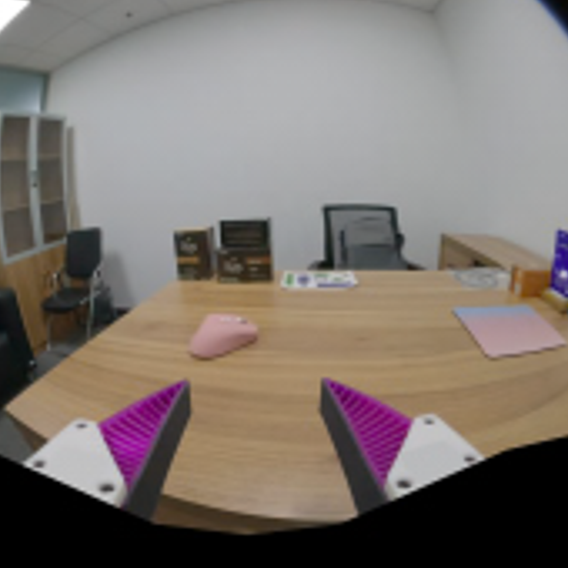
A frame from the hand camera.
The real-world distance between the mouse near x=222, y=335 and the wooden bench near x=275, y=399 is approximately fifteen centimetres.
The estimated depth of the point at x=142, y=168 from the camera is one hundred ninety-four centimetres.
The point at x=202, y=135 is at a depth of one hundred eighty-three centimetres.
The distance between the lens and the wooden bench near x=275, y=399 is thirty-five centimetres.
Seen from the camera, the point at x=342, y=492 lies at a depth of twenty-one centimetres.
